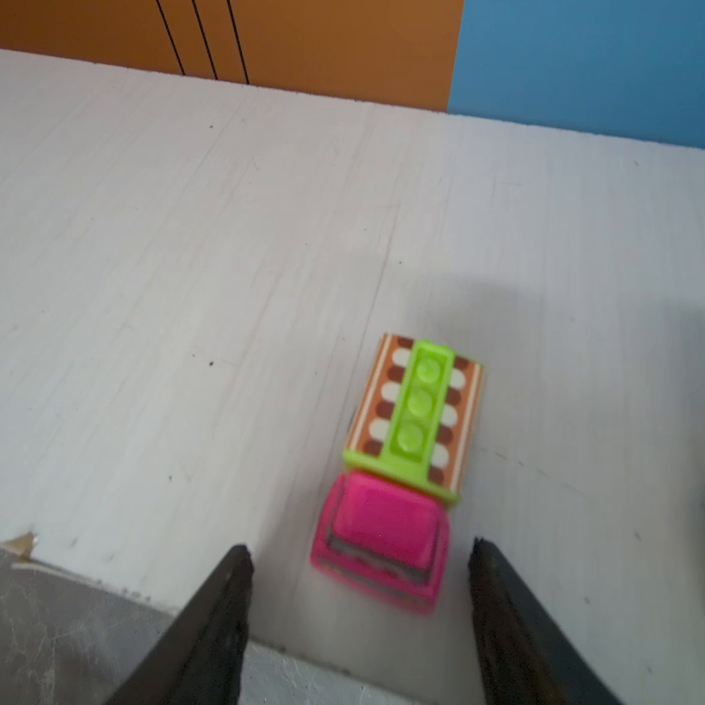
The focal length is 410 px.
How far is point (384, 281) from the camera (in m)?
0.142
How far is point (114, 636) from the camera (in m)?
0.385
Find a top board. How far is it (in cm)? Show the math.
Position in the image: (110, 263)
Edges: (323, 664), (402, 108)
Size in pixels = √((402 - 323)² + (664 - 108)²) = 562 px
True size ≈ 19.5 cm
Depth = focal length × true size / size in pixels = 410 × 19.5 / 562 = 14.2 cm
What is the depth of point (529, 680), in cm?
6.4
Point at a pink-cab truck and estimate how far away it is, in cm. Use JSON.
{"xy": [397, 477], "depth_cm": 7.8}
